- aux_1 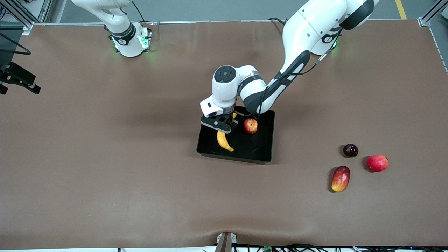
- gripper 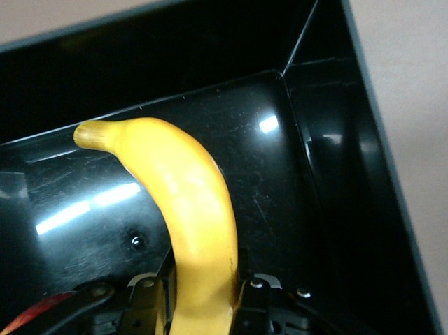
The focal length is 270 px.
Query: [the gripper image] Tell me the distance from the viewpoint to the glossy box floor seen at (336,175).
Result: about 17.5 centimeters
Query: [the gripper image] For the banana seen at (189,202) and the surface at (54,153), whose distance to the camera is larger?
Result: the surface at (54,153)
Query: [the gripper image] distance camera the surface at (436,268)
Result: about 21.2 centimeters
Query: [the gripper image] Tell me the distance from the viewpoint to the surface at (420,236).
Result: about 21.3 centimeters
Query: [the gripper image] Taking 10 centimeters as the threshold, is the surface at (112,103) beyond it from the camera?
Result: yes
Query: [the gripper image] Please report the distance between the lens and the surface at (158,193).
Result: about 13.8 centimeters
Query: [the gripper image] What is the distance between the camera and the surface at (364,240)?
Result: about 16.0 centimeters
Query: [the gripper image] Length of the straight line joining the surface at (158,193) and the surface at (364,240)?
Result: about 12.3 centimeters
